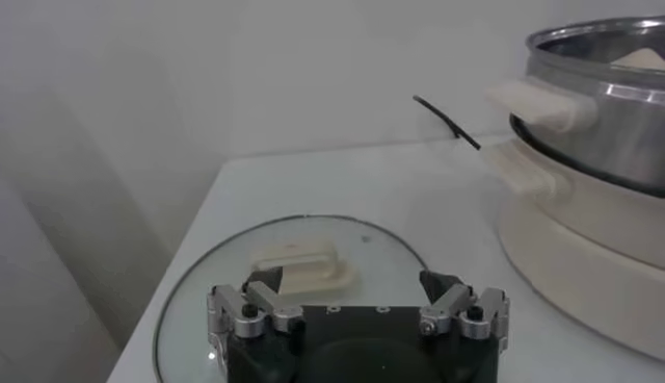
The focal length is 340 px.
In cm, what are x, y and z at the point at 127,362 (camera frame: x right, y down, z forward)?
(-18.8, 15.3, 30.7)

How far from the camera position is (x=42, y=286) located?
1.905 ft

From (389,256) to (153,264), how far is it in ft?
2.072

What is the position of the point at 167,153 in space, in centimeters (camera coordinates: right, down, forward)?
(-31.8, -7.5, 65.0)

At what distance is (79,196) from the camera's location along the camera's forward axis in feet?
2.261

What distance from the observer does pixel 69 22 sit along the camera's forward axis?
20.90 inches

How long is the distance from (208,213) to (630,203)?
48.1 centimetres

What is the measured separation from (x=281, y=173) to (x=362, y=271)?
277mm

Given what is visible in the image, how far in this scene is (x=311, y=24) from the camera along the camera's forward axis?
1.789 ft

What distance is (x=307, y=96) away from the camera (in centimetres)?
60.5

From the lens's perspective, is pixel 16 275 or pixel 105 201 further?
pixel 105 201

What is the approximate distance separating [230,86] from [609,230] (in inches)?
21.87

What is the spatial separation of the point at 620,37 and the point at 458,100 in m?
0.270

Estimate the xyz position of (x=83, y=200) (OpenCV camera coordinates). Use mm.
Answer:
(-515, 15, 696)

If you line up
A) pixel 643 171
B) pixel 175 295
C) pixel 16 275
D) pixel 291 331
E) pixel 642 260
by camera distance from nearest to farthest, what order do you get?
pixel 291 331
pixel 643 171
pixel 642 260
pixel 175 295
pixel 16 275

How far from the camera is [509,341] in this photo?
30.3 centimetres

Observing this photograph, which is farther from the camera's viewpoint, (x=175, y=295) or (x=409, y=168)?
(x=409, y=168)

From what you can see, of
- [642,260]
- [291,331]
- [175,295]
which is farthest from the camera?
[175,295]

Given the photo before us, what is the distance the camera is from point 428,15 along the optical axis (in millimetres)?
542

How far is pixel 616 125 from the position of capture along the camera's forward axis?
9.06 inches

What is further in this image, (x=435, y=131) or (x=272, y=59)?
(x=435, y=131)

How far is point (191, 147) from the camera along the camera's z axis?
2.115ft

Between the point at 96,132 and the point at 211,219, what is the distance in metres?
0.324
